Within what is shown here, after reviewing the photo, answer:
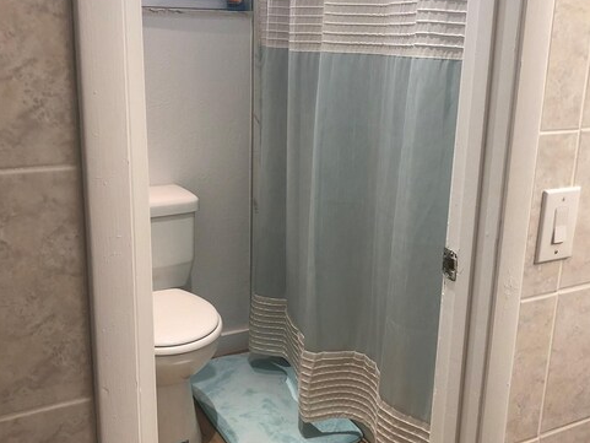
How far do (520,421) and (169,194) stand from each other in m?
1.53

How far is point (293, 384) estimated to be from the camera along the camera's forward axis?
2.49 m

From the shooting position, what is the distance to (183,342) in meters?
1.92

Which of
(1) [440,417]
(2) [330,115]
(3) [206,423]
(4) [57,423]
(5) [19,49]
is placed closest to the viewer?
(5) [19,49]

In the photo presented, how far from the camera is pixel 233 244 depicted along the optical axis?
262cm

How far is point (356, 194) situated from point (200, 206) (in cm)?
82

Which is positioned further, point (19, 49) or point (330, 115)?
point (330, 115)

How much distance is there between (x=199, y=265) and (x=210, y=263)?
0.16ft

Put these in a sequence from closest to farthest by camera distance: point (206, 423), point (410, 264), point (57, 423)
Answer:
point (57, 423), point (410, 264), point (206, 423)

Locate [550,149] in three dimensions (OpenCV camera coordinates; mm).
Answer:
(373, -106, 915)

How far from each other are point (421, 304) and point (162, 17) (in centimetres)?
140

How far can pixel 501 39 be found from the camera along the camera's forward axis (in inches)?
34.1

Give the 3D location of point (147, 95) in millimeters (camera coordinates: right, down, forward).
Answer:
(-536, -460, 2254)

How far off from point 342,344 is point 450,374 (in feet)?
3.36

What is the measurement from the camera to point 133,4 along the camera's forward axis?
638mm

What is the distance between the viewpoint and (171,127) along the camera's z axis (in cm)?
236

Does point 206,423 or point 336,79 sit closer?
point 336,79

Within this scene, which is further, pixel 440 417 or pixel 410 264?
pixel 410 264

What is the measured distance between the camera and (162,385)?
6.59 feet

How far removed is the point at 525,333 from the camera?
1002 mm

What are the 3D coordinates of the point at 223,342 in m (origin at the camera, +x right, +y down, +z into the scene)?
(-0.31, 0.52, 2.72)

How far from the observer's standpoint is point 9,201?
635 millimetres

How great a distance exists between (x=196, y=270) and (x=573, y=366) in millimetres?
1731
